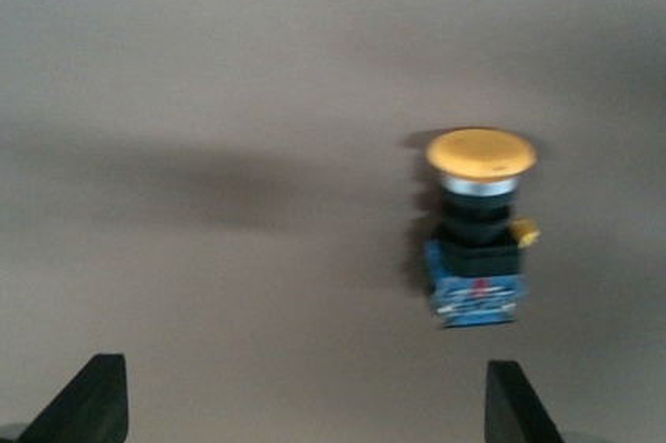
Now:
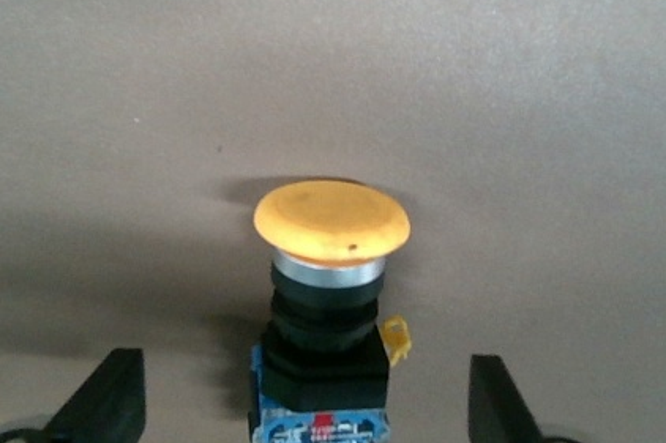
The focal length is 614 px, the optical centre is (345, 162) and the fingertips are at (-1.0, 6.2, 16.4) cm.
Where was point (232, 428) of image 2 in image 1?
[413, 296]
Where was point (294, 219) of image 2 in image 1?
[454, 155]
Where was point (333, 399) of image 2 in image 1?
[486, 269]
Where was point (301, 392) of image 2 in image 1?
[465, 265]
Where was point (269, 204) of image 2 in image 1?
[440, 145]
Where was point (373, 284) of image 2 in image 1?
[510, 193]
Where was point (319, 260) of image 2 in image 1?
[474, 178]
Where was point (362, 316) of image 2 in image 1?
[504, 214]
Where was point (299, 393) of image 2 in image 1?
[463, 266]
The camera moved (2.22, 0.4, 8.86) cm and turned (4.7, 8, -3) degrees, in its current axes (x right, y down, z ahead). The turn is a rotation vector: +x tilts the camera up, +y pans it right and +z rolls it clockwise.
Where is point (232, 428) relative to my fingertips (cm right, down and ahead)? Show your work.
Same point in image 1: (413, 296)
Lens distortion: small
With the camera's turn undone = (413, 296) rotated by (-4.7, -8, 3) degrees = (319, 350)
Shift in x = 319 - 232 = 87 px
Pixels from centre = 319 - 345 = -26 px
Depth = (focal length · move right - pixels from centre · move ahead) / shift = (614 · 2.22 - (-26) · 8.86) / 87 = (1363.08 - (-230.36)) / 87 = 1593.44 / 87 = 18.3 cm
Right of the camera = (x - centre x) · depth / focal length = (232 - 345) · 18.3 / 614 = -3.4 cm
Down from the camera = (y - centre y) · depth / focal length = (428 - 162) · 18.3 / 614 = 7.9 cm
Offset = (right, down, depth) - fingertips = (-3.4, 7.9, 18.3) - (-1.0, 6.2, 16.4) = (-2.4, 1.7, 1.9) cm
Would closing now pinch that exact spot? no
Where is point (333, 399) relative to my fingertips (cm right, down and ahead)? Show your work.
Same point in image 1: (486, 269)
Lens distortion: small
With the camera's turn undone = (486, 269) rotated by (-4.7, -8, 3) degrees = (393, 324)
Shift in y = 324 - 399 = -75 px
Pixels from centre = 324 - 162 = 162 px
Depth = (focal length · move down - pixels from centre · move ahead) / shift = (614 · 0.4 - 162 · 8.86) / (-75) = (245.6 - 1435.32) / (-75) = -1189.72 / (-75) = 15.9 cm
Right of the camera = (x - centre x) · depth / focal length = (333 - 345) · 15.9 / 614 = -0.3 cm
Down from the camera = (y - centre y) · depth / focal length = (399 - 162) · 15.9 / 614 = 6.1 cm
Offset = (right, down, depth) - fingertips = (-0.3, 6.1, 15.9) - (-1.0, 6.2, 16.4) = (0.7, -0.1, -0.5) cm
Would closing now pinch that exact spot? yes
